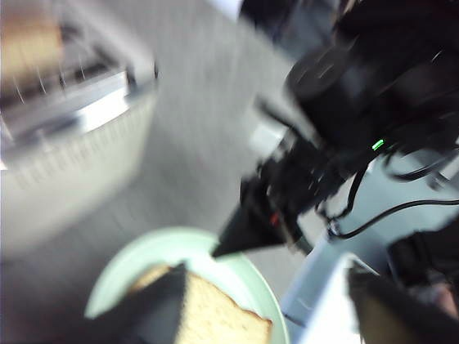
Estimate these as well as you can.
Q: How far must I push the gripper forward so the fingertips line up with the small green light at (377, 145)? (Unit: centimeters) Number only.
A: 16.5
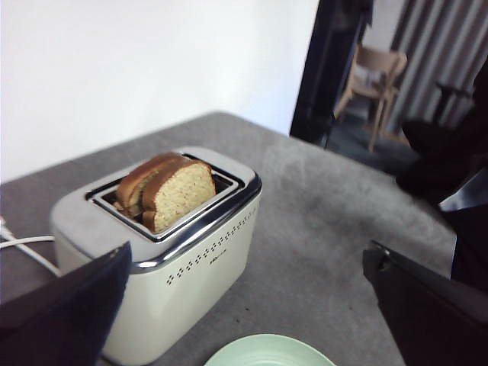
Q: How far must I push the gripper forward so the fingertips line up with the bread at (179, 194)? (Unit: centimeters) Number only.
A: 25.2
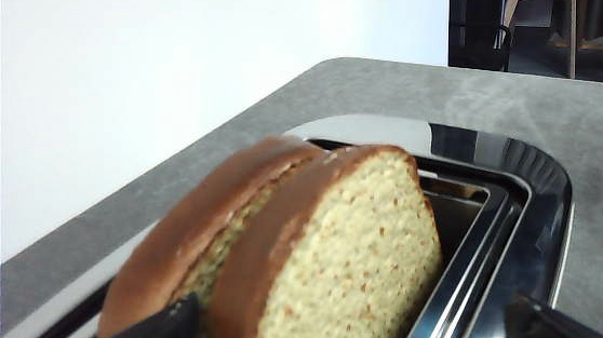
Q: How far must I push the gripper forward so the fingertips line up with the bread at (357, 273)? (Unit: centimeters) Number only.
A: 2.4
